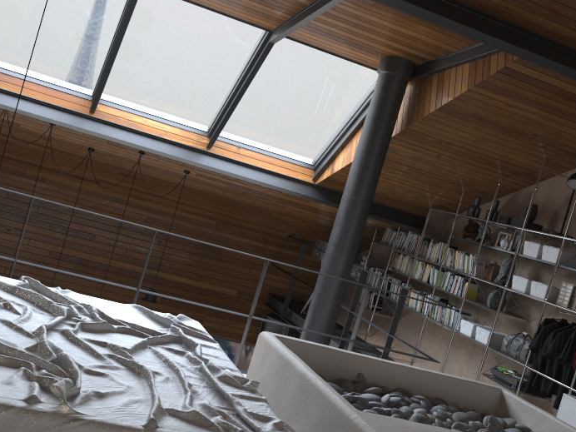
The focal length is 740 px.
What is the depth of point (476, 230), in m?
7.737
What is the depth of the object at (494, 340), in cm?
708.4
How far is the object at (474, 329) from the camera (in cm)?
734.0
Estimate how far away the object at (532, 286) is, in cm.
678.6
